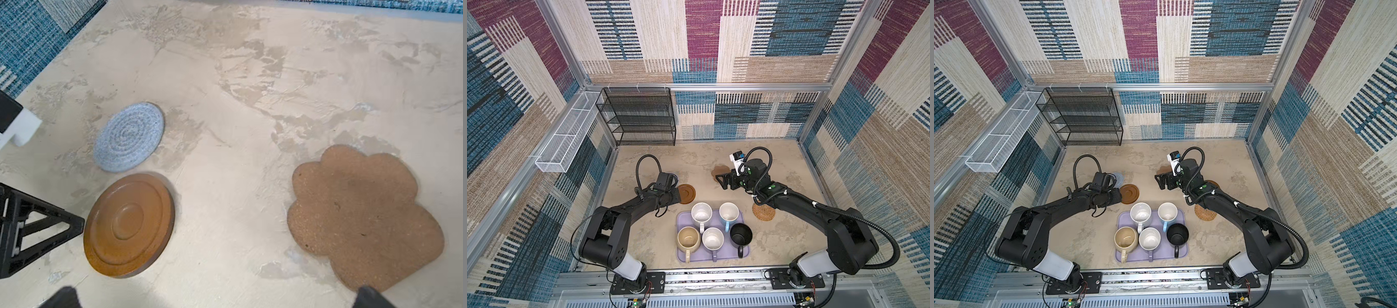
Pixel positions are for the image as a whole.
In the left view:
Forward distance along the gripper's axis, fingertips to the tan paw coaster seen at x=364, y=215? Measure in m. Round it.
0.13
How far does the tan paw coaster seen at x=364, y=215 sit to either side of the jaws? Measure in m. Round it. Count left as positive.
-0.13
